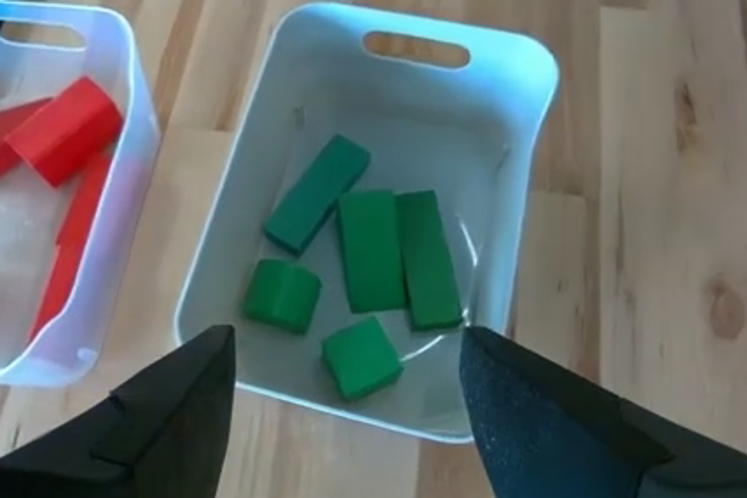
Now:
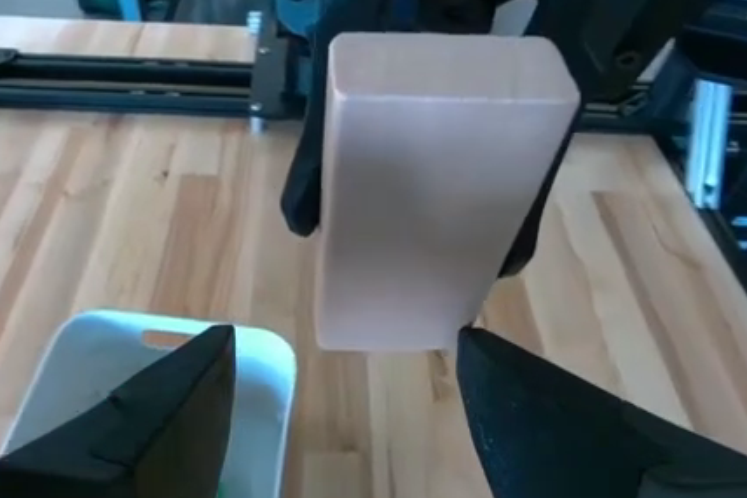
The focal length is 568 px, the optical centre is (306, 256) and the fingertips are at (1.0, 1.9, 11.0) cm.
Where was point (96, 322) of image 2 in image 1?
[316, 18]
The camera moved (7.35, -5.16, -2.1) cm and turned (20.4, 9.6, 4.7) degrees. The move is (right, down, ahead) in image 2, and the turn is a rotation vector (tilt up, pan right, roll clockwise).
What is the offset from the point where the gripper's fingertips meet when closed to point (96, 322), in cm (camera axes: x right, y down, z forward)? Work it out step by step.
In image 1: (316, 18)
Lens distortion: small
Corrected for the turn = (316, 18) rotated by (-20.4, -9.6, -4.7) degrees = (212, 235)
Disparity in x = 212 - 96 = 116 px
Pixels from centre = 212 - 306 = -94 px
Depth = (focal length * move right - pixels from centre * move ahead) / disparity = (568 * 7.35 - (-94) * (-2.1)) / 116 = (4174.8 - 197.4) / 116 = 3977.4 / 116 = 34.3 cm
Right of the camera = (x - centre x) * depth / focal length = (96 - 306) * 34.3 / 568 = -12.7 cm
Down from the camera = (y - centre y) * depth / focal length = (322 - 256) * 34.3 / 568 = 4.0 cm
Offset = (right, down, depth) - fingertips = (-12.7, 4.0, 34.3) - (1.0, 1.9, 11.0) = (-13.7, 2.1, 23.3) cm
Between the fingers? no
